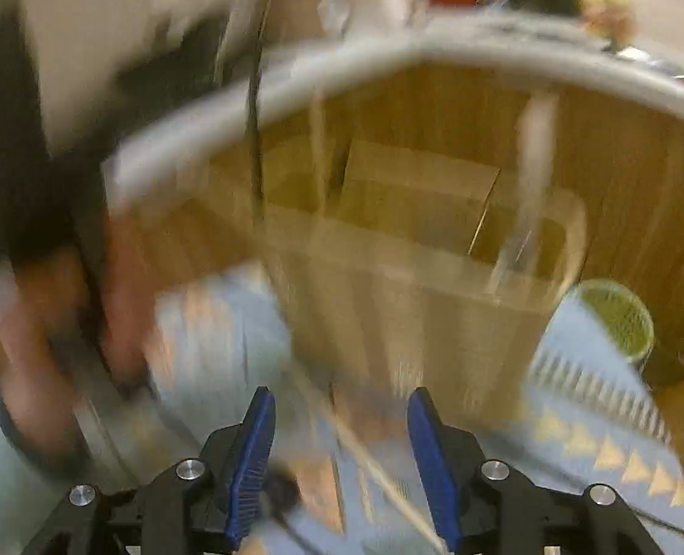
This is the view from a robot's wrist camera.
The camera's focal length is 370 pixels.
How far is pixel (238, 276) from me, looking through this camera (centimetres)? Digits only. 39
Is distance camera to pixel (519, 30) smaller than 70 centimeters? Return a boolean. False
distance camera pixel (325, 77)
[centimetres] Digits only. 69
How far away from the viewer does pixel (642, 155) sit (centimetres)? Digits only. 61
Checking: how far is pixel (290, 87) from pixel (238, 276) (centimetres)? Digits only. 44
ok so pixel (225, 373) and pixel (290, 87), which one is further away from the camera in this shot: pixel (290, 87)
